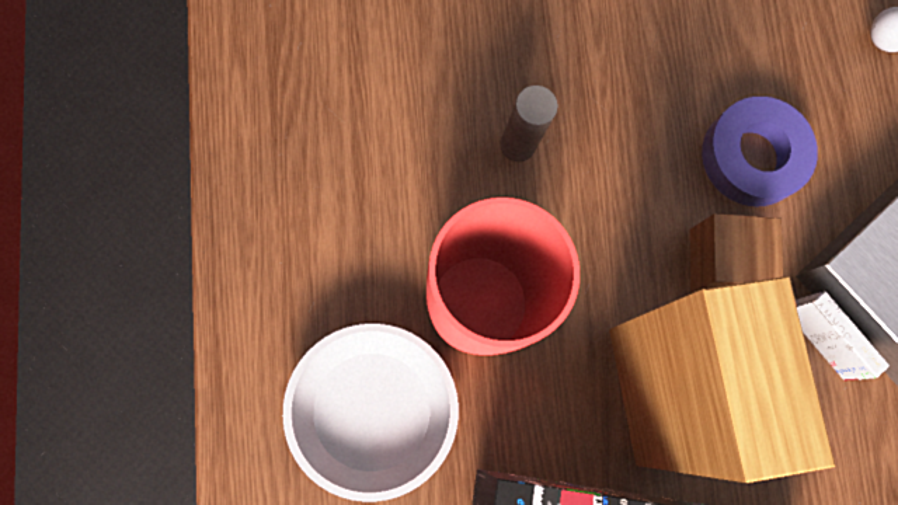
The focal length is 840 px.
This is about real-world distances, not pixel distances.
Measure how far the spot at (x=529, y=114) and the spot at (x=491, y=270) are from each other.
Roughly 10 centimeters
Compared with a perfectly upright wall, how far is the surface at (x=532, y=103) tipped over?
Roughly 90 degrees
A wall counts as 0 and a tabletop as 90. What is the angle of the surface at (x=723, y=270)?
Roughly 89 degrees
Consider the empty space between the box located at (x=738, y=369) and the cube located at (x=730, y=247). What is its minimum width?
Roughly 2 centimeters
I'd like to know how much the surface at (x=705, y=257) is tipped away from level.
Roughly 90 degrees
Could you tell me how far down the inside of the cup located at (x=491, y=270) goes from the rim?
Roughly 10 centimeters
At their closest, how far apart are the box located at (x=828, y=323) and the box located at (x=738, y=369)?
Roughly 7 centimeters
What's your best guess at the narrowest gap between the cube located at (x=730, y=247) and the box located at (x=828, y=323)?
Roughly 2 centimeters
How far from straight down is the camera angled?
Roughly 12 degrees
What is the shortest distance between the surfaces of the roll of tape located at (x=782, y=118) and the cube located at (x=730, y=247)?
Roughly 2 centimeters
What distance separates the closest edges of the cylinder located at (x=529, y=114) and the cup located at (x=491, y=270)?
Roughly 6 centimeters
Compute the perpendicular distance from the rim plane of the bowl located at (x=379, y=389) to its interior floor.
Roughly 2 centimeters
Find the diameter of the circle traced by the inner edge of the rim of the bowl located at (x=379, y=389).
Roughly 9 centimeters
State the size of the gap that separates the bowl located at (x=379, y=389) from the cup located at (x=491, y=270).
Roughly 1 centimeter
